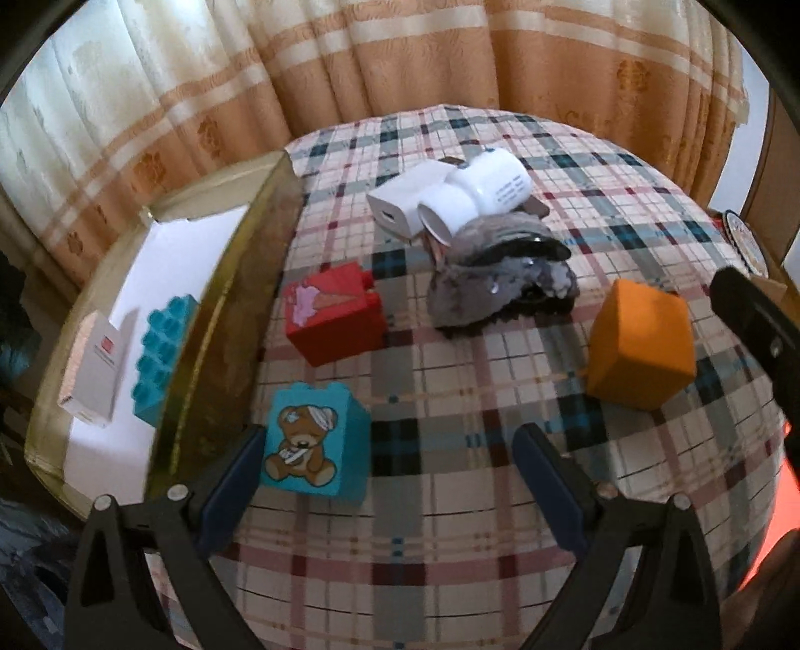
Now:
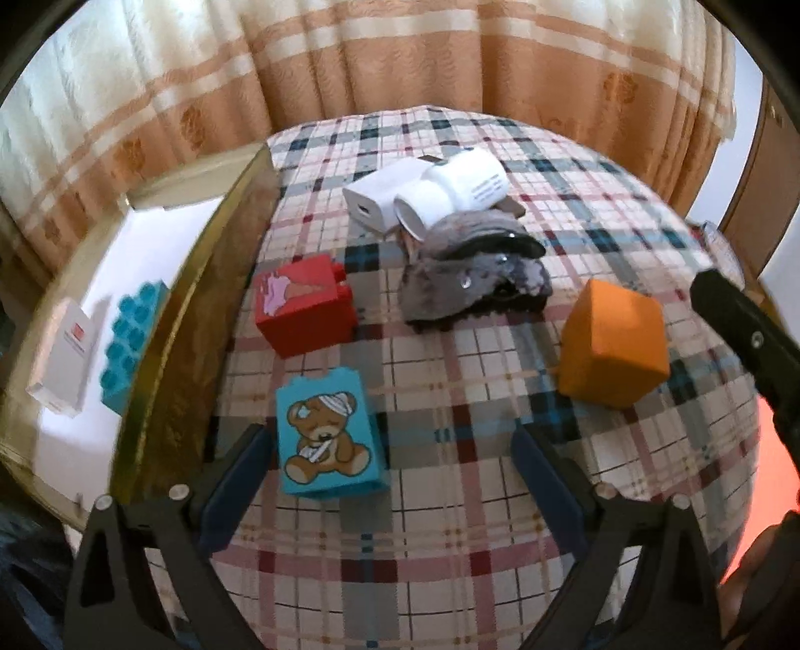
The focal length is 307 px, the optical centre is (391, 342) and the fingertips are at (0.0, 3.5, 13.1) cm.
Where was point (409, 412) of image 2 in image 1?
[439, 418]
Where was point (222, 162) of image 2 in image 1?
[243, 172]
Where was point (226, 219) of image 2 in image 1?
[251, 230]
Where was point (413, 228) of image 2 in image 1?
[438, 233]
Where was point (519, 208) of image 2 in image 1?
[543, 207]
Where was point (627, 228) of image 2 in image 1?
[651, 222]
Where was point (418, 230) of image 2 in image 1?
[444, 235]
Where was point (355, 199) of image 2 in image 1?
[379, 206]
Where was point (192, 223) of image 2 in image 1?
[217, 234]
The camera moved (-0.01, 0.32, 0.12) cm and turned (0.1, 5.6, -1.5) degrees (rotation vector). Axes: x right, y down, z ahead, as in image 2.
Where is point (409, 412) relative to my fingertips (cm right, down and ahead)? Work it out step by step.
In image 1: (439, 418)
Lens distortion: small
Corrected for the turn = (439, 418) rotated by (-0.1, -5.6, 1.5) degrees = (407, 419)
Parallax in y = 419 - 412 = 7 px, too small to triangulate
Estimated depth: about 12.5 cm
Right of the camera = (x - centre x) * depth / focal length = (409 - 391) * 12.5 / 307 = 0.7 cm
Down from the camera = (y - centre y) * depth / focal length = (412 - 342) * 12.5 / 307 = 2.9 cm
From the fingertips = (right, down, depth) - fingertips = (0.7, 2.9, 12.5) - (0.0, 3.5, 13.1) = (0.7, -0.6, -0.6) cm
Between the fingers? yes
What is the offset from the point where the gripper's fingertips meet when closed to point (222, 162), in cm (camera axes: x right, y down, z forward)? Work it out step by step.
In image 1: (243, 172)
Lens distortion: too large to triangulate
Estimated depth: about 21.3 cm
Right of the camera: about -15.4 cm
Down from the camera: about -16.4 cm
From the fingertips = (right, down, depth) - fingertips = (-15.4, -16.4, 21.3) - (0.0, 3.5, 13.1) = (-15.4, -19.9, 8.2) cm
Between the fingers? no
